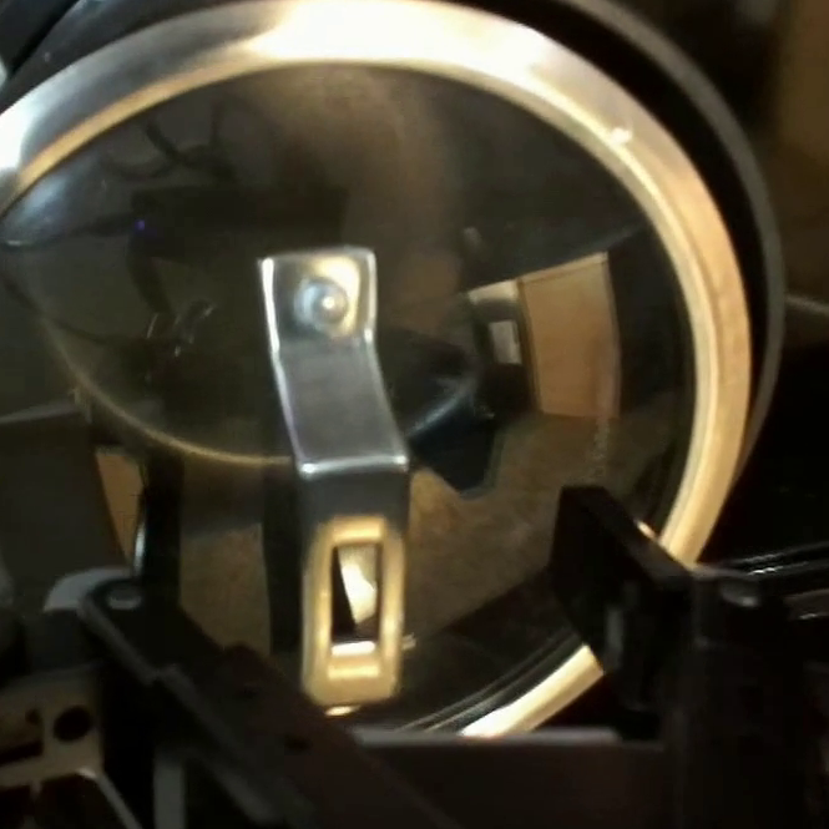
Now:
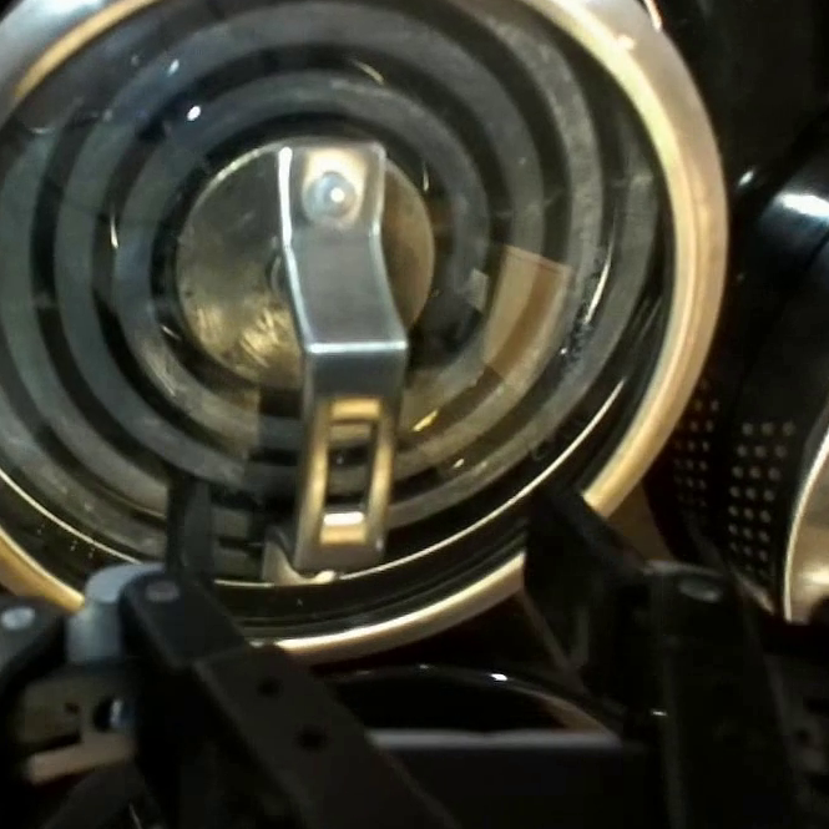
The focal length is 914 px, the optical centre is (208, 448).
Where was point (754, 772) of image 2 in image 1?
on the gripper
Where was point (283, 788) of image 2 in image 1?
on the gripper
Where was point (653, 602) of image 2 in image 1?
on the gripper
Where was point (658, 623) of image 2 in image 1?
on the gripper
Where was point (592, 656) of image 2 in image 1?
on the gripper
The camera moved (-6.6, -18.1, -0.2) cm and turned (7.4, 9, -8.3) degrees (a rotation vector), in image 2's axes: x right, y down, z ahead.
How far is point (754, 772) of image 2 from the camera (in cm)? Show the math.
Same point in image 1: it moves with the camera, so can't triangulate
Depth by eye ≈ 8.2 cm
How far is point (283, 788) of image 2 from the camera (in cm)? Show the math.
Same point in image 1: it moves with the camera, so can't triangulate
Depth by eye ≈ 8.1 cm
